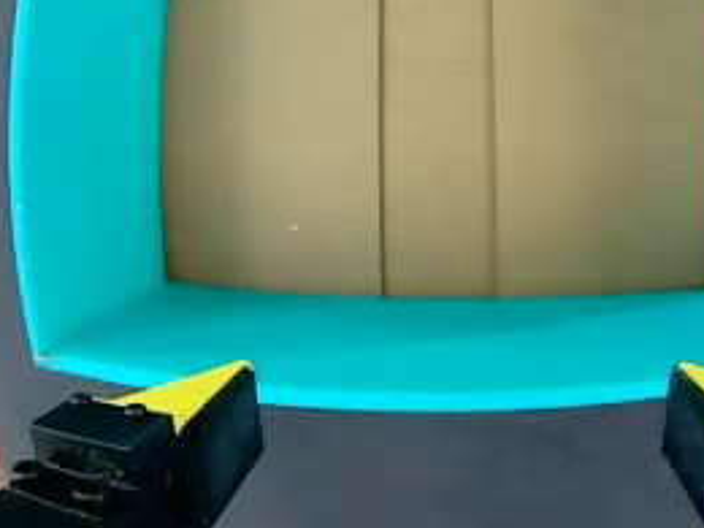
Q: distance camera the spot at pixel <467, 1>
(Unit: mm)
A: 301 millimetres
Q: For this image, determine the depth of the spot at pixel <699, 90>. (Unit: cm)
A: 28.5 centimetres
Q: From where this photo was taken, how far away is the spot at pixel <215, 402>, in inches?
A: 4.0 inches
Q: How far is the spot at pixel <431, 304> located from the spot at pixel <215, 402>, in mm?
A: 233 millimetres
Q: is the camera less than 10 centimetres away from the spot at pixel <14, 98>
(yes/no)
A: No
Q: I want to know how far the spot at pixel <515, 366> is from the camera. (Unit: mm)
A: 229 millimetres
